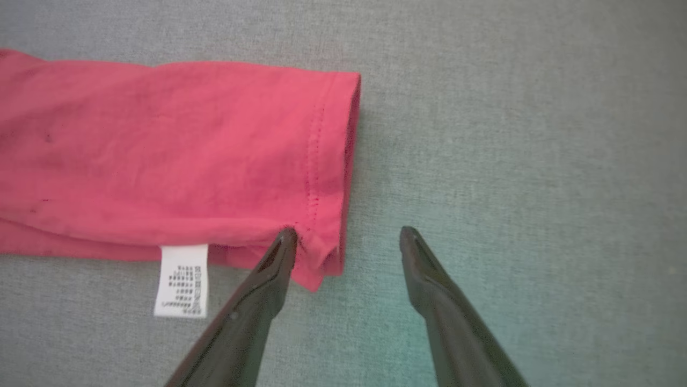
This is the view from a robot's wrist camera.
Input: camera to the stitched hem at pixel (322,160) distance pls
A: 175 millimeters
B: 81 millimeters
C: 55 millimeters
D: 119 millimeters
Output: D
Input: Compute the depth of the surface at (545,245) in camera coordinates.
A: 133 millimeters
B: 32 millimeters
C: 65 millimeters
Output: A
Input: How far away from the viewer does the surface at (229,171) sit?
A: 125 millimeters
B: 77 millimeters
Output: A
